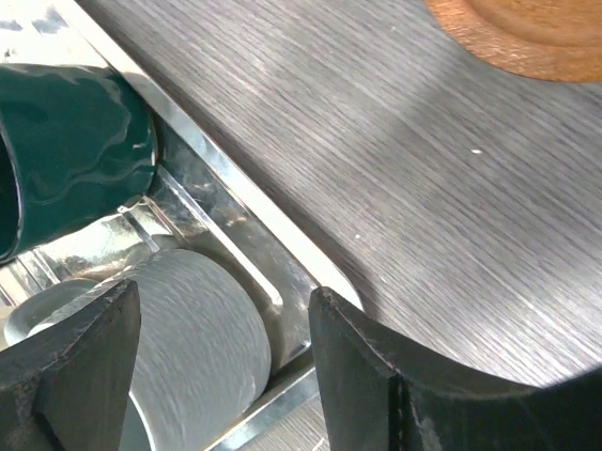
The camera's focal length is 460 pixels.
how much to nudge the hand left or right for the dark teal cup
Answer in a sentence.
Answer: That's 7.7 cm to the left.
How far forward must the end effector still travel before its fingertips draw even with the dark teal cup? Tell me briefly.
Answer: 6.9 cm.
